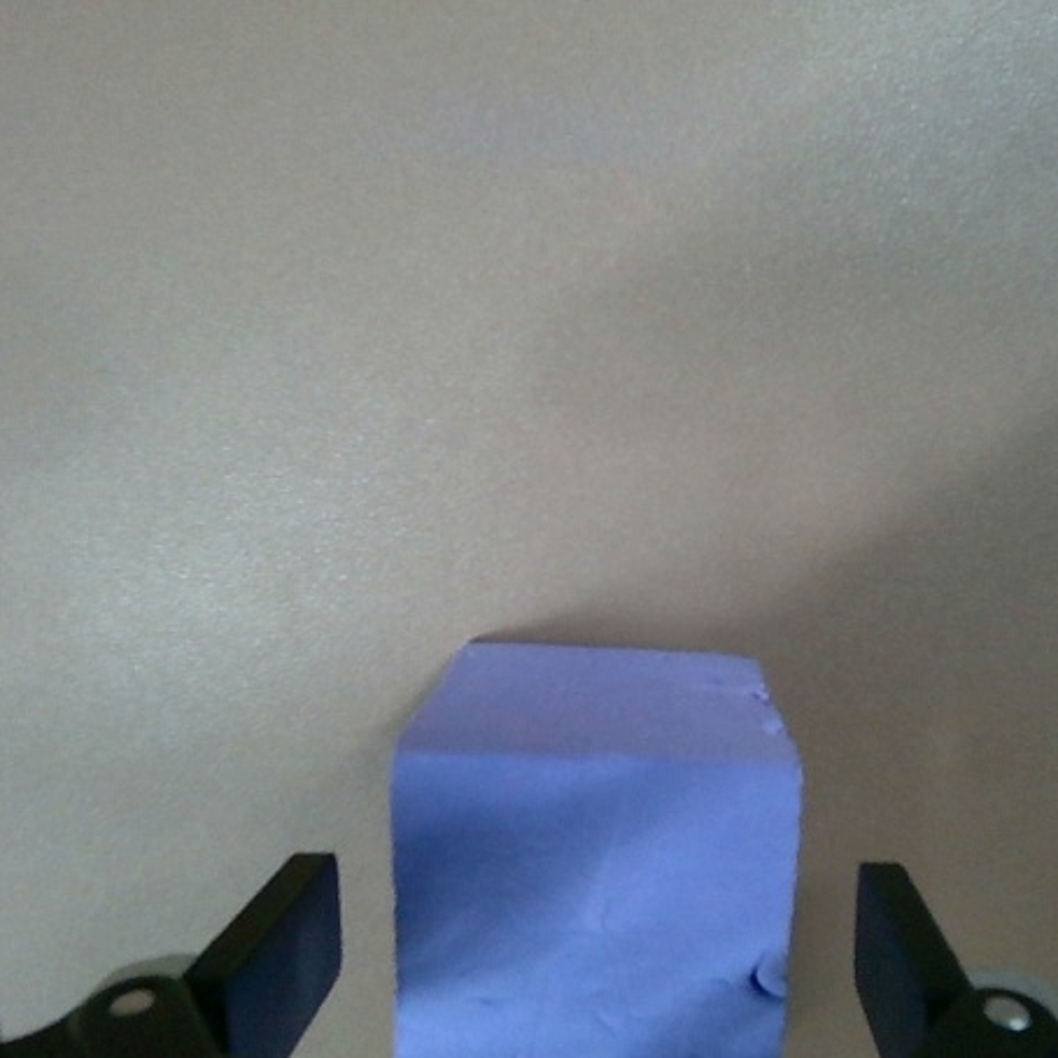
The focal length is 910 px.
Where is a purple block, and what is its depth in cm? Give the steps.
Location: (597, 798)
Edges: (395, 873), (793, 880)
Span in pixels = sqrt((793 - 395)^2 + (880 - 873)^2) = 398 px
Physical span ≈ 5.8 cm
Depth = focal length * physical span / span in pixels = 910 * 5.8 / 398 = 13.3 cm
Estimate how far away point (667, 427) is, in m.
0.178
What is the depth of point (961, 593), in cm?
18.5
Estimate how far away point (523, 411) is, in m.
0.178
